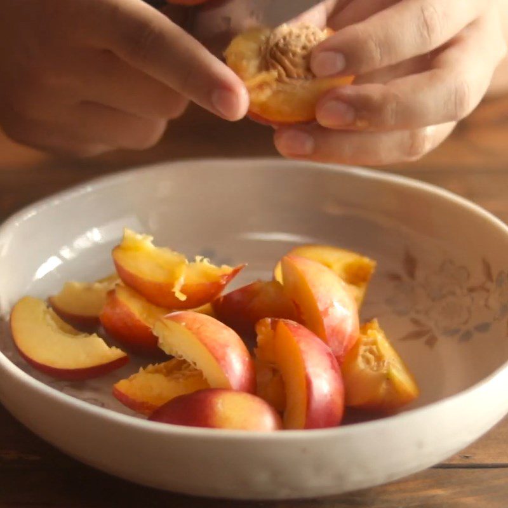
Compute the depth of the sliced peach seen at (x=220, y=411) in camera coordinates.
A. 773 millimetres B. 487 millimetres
B
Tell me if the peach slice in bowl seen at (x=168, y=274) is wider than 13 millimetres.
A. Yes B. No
A
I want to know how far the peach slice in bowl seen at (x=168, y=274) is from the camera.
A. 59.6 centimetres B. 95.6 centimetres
A
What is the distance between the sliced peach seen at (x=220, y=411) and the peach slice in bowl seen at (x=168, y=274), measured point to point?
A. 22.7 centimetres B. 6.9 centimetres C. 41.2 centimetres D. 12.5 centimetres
D
